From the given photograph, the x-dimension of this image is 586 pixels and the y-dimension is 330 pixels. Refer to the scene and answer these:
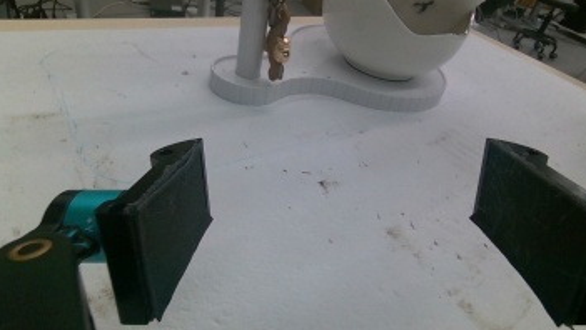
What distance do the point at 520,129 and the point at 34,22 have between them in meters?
0.454

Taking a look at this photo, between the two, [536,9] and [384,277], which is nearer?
[384,277]

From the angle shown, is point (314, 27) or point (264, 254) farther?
point (314, 27)

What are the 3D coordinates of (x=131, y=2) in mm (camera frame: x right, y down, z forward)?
(-908, -915, 2049)

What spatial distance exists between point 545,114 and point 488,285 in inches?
11.44

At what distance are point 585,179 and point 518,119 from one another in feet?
0.297

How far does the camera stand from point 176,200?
0.275ft

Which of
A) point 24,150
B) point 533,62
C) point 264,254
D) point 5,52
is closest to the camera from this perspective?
point 264,254

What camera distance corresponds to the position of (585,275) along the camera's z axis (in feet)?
0.217

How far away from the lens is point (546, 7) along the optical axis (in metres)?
3.185

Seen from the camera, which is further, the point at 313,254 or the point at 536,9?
the point at 536,9

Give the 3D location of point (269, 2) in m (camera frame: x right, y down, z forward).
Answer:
(-0.016, -0.115, 0.255)

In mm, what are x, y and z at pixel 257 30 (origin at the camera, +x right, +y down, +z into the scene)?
(-26, -99, 267)

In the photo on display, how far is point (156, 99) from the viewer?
0.864ft

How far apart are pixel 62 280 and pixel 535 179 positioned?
9.4 centimetres

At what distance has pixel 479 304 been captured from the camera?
0.587 ft

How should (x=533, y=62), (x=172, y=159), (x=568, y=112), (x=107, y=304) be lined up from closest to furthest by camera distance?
(x=172, y=159)
(x=107, y=304)
(x=568, y=112)
(x=533, y=62)

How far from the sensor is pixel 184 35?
14.00 inches

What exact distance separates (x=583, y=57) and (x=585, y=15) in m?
0.497

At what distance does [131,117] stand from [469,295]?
228 mm

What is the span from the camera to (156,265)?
7.4 centimetres

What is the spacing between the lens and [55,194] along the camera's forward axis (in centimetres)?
18.4

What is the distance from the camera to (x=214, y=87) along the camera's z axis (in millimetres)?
283
